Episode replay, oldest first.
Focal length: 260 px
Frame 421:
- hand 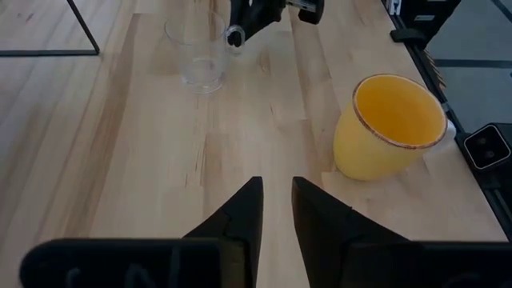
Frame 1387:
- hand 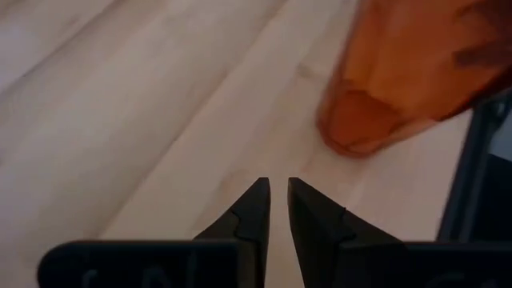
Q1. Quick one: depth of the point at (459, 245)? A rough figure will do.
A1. 4 centimeters

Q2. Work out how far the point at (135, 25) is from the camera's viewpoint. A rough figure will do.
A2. 24 centimeters

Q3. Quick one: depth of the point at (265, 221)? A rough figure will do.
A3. 8 centimeters

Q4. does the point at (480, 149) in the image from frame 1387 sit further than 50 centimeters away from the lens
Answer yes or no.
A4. no

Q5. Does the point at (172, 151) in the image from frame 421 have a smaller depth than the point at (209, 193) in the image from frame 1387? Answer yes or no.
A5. no

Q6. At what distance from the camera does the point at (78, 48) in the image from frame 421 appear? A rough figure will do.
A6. 40 centimeters

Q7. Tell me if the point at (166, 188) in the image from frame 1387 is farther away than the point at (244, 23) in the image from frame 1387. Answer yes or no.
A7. no

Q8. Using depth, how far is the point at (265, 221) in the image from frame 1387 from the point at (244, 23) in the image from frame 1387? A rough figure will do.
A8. 22 centimeters

